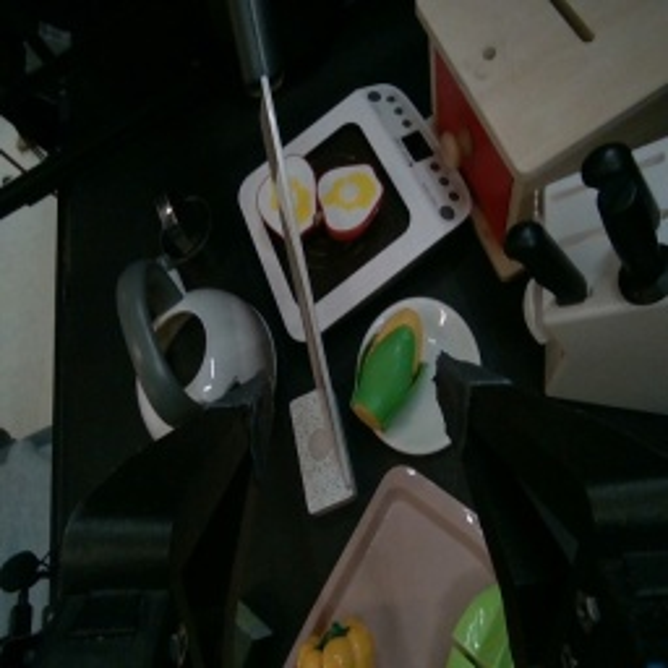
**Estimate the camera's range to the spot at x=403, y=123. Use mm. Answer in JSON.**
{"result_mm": 420}

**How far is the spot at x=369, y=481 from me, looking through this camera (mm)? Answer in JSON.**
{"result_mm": 352}

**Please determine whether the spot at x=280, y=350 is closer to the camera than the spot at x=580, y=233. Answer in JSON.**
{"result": false}

